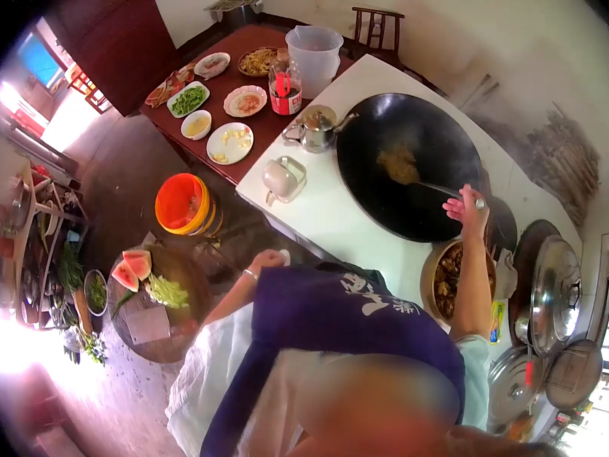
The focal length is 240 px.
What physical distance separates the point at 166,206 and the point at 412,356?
4.075ft

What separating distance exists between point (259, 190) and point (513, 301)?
3.163 ft

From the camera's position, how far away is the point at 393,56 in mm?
1468

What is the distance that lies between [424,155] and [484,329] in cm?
61.7

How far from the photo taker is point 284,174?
53.3cm

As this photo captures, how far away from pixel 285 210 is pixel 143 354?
674mm

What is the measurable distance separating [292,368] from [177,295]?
0.541 meters

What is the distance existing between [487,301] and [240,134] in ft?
2.870

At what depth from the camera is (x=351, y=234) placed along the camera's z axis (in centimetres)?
63.1

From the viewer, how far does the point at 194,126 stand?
2.487 ft

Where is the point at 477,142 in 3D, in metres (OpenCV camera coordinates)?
(0.695, -0.369, 0.719)

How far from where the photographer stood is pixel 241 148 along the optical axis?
2.548 feet

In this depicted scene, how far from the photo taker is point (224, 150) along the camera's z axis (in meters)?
0.778

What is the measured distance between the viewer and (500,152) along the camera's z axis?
0.725 m

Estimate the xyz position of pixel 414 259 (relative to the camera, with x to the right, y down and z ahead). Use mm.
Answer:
(313, 86, 611)

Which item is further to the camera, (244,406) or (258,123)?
(258,123)

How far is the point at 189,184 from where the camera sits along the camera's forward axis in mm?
1132

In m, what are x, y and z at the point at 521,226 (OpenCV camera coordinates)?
(0.899, -0.025, 0.665)

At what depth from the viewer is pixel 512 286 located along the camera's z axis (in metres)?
0.582
